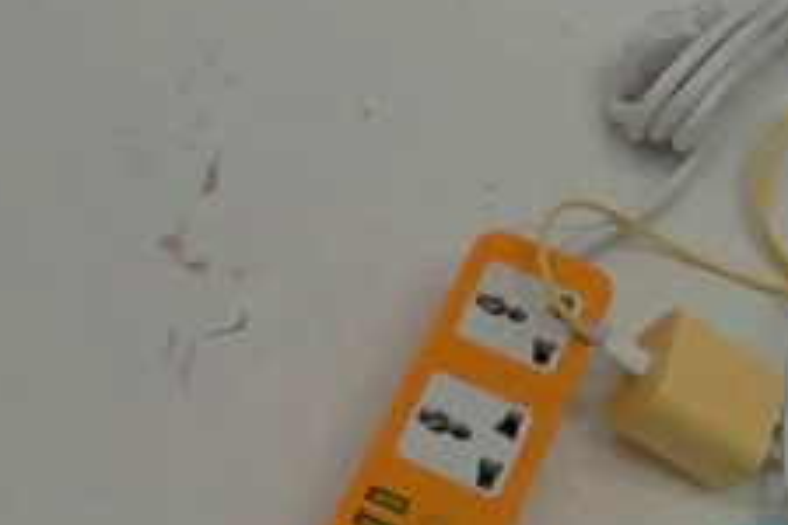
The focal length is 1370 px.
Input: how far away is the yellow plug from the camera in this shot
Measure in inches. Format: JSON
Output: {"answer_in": 16.6}
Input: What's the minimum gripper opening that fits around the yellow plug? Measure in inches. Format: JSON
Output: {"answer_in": 1.8}
